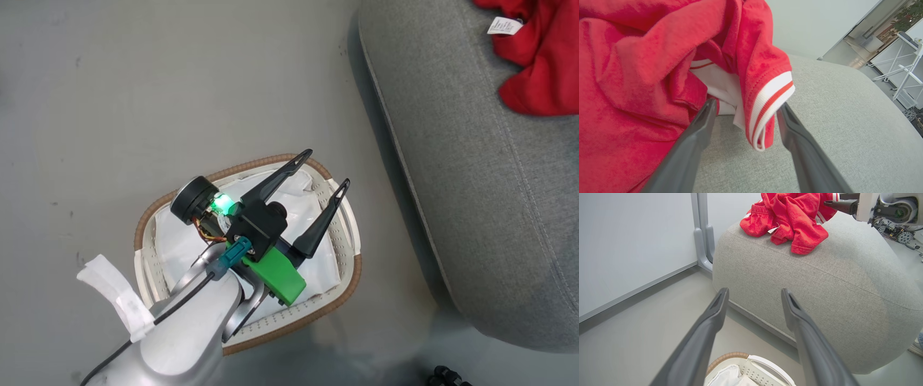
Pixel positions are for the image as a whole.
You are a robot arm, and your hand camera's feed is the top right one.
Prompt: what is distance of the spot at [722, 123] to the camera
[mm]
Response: roughly 172 millimeters

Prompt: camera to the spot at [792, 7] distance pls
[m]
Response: roughly 0.631 meters

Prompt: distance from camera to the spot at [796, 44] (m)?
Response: roughly 0.807 meters

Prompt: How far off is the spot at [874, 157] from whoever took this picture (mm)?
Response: roughly 276 millimeters

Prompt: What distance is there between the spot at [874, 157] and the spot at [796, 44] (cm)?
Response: roughly 64.6 centimeters

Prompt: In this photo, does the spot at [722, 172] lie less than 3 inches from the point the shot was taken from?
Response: nope

